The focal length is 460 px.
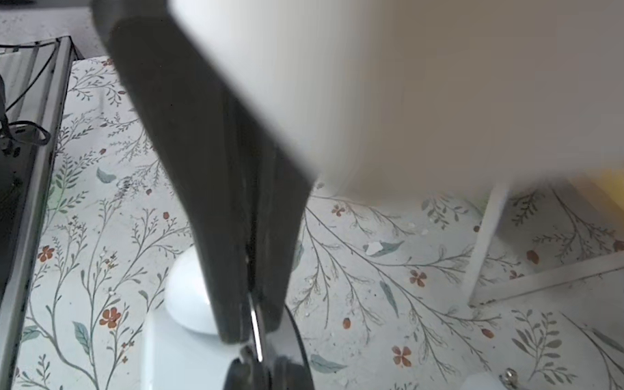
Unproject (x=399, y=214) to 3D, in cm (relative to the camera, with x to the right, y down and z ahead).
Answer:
(7.6, 1.4, 42.7)

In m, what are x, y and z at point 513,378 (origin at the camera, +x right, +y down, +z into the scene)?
(0.131, 0.110, 0.336)

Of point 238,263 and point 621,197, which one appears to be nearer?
point 238,263

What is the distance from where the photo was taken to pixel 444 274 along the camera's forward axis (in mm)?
387

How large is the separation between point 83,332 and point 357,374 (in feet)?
0.665

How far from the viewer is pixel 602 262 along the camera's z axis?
0.397 m

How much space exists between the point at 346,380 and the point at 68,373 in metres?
0.194

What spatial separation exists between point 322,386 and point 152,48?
0.976ft

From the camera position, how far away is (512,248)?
1.330ft

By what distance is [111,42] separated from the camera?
6.4cm

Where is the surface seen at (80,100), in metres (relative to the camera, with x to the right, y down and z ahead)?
(-0.290, -0.110, 0.537)

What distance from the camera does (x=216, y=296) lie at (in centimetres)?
10.5

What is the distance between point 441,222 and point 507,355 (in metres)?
0.113

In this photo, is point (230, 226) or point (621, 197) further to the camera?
point (621, 197)

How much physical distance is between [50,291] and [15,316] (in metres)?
0.029

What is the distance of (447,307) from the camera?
0.369 metres

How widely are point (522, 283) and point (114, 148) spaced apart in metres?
0.403

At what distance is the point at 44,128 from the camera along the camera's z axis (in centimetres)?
47.9

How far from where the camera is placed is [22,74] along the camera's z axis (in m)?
0.567

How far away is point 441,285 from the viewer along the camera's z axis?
0.381 m
